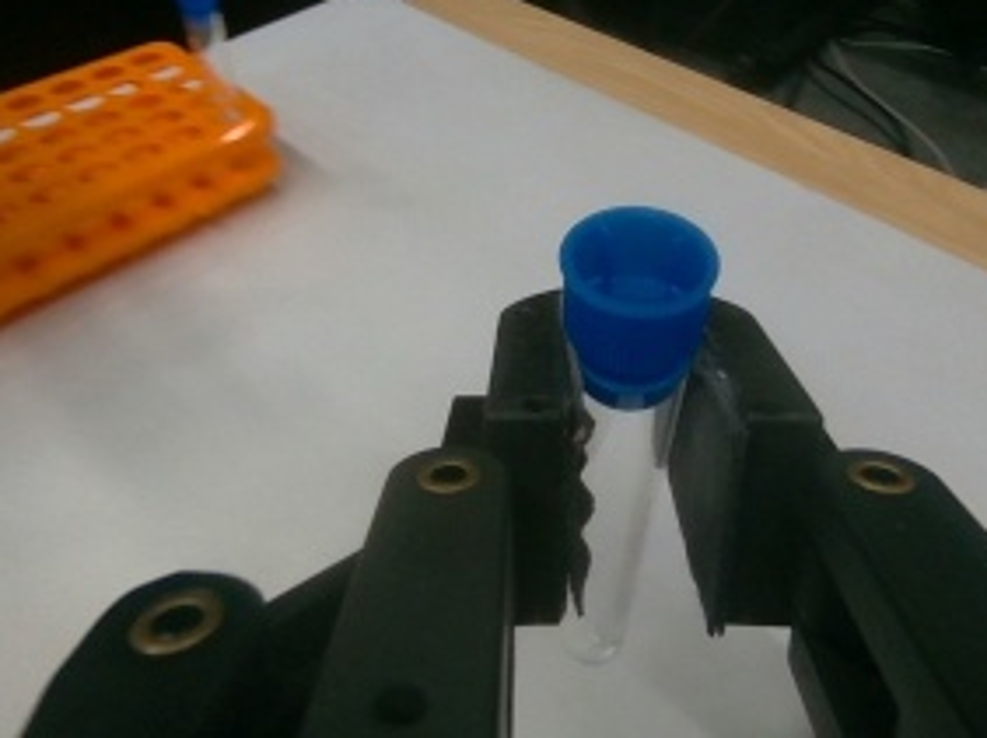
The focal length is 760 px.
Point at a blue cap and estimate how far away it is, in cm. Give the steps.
Position in the image: (642, 264)
Endpoints: (638, 208), (638, 407)
Size in pixels = 407 − 208 = 199 px
Physical size ≈ 2.0 cm
Distance = focal length × physical size ÷ size in pixels = 760 × 2.0 ÷ 199 = 7.6 cm
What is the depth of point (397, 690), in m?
0.044
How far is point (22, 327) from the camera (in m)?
0.350
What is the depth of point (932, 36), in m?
1.828
